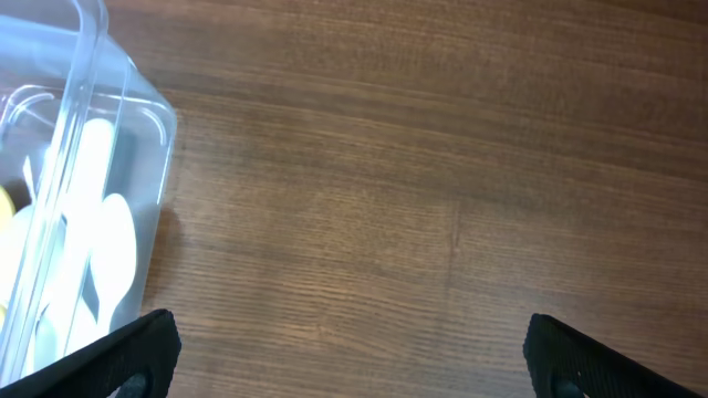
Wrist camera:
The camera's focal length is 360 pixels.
how far pixel (76, 285) from pixel (373, 174)
Use centimeters.
Answer: 19.0 centimetres
Depth of pixel (370, 266) from the viewer in centimeters?
Answer: 22.5 centimetres
How far away does pixel (76, 285) sit from the point where this was shot in centimeters?
Answer: 20.9 centimetres
Roughly how much farther back than pixel (568, 333) is pixel (373, 174) in centimeters?
Answer: 15.4 centimetres
Please report the distance between the lens and pixel (266, 127). Use centimeters.
Answer: 23.4 centimetres
Along the viewing direction, how far away is pixel (524, 289) in centimeters?
Answer: 22.7 centimetres
Find the depth of pixel (417, 313). Use centimeters.
Answer: 22.2 centimetres
